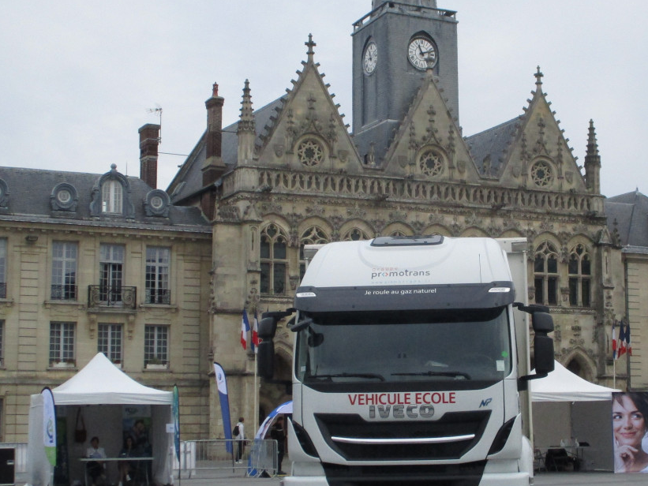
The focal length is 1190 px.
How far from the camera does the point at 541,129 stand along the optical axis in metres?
53.9

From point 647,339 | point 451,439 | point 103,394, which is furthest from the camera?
point 647,339

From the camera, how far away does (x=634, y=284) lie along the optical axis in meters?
55.2

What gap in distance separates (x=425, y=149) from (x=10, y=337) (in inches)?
728

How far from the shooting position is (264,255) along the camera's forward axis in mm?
47522

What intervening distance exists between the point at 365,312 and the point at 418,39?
43.0 metres

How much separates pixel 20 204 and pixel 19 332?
198 inches

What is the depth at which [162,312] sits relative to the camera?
157ft

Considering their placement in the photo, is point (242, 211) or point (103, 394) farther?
point (242, 211)

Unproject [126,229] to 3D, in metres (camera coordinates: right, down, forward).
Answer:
(-7.71, -0.54, 47.33)

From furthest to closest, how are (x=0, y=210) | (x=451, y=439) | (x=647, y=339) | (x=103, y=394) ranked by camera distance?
(x=647, y=339), (x=0, y=210), (x=103, y=394), (x=451, y=439)

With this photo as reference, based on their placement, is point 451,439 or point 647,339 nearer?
point 451,439

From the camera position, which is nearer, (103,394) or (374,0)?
(103,394)

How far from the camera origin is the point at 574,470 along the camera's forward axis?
36013 mm

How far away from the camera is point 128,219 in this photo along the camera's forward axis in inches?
1886

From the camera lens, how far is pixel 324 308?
13.1 meters

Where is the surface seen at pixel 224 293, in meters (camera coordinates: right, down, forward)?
(-3.85, 1.98, 46.58)

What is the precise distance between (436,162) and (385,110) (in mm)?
4599

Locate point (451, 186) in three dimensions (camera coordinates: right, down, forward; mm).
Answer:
(5485, -2425, 50917)

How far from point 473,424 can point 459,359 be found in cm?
73

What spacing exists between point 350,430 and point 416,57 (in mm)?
43411

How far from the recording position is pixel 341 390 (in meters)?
12.7

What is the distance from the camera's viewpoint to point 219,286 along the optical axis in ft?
153
